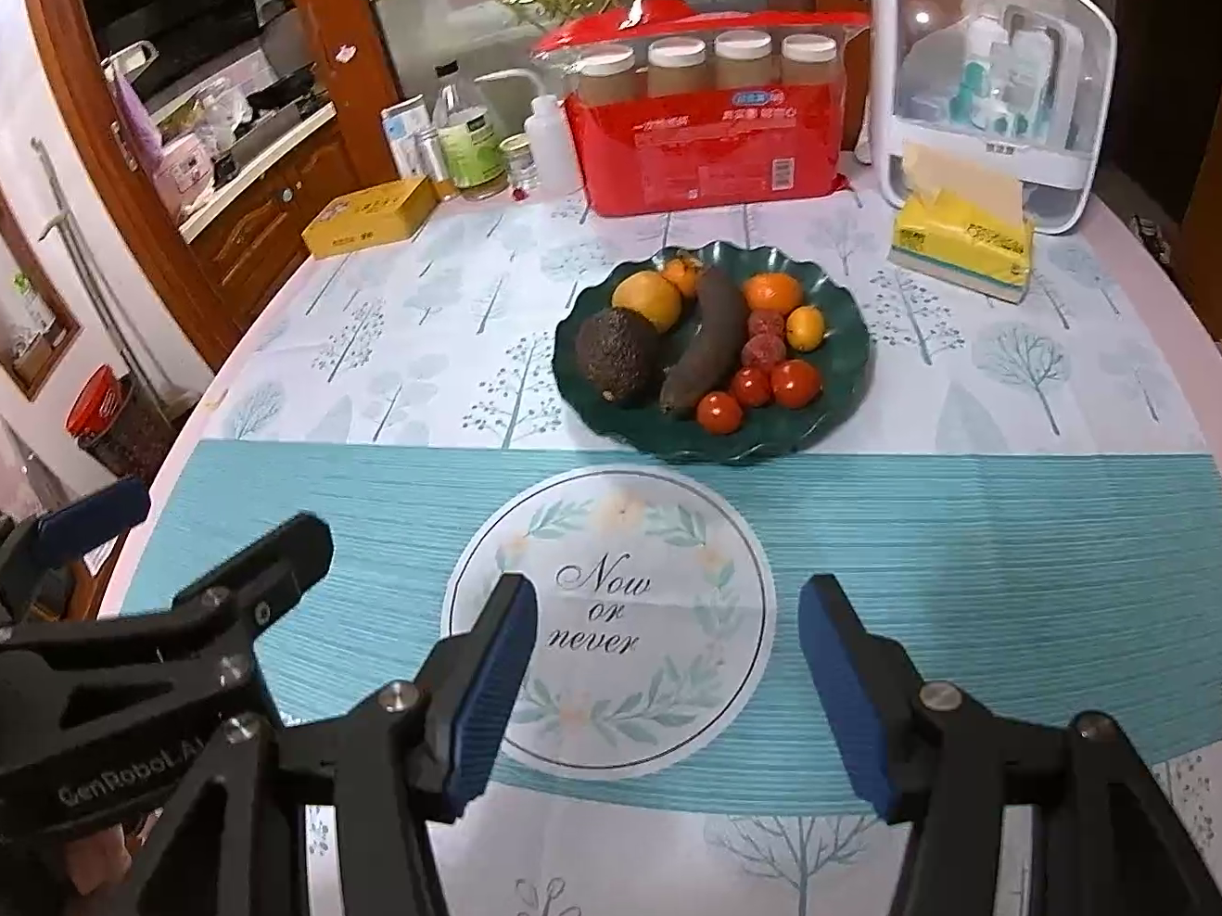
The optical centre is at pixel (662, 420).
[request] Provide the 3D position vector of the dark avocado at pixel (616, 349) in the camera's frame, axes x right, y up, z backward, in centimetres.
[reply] (-3.4, 6.0, -38.2)
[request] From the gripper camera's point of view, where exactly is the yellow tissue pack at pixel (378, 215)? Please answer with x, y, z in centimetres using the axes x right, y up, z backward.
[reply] (-37.4, 28.8, -62.9)
